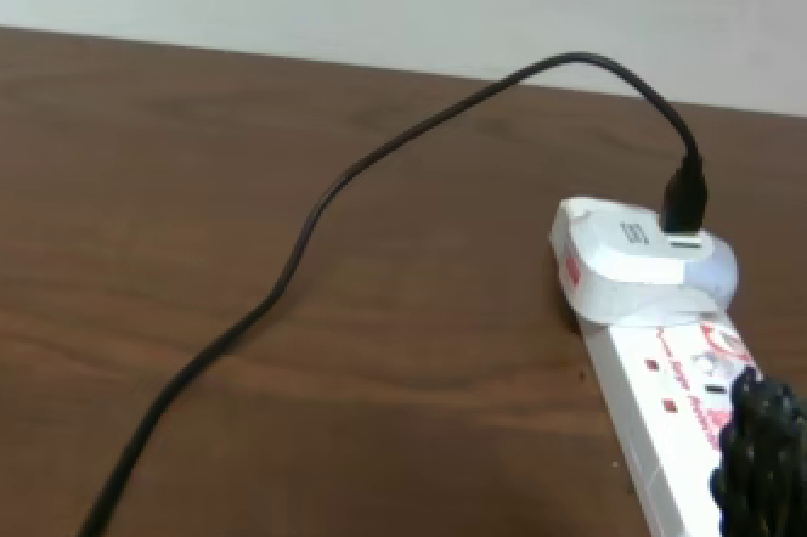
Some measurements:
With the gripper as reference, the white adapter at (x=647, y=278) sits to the right.
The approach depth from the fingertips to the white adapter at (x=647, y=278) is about 20.8 cm.
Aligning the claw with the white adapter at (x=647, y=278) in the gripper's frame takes 13.4 cm to the right and 9.8 cm down.
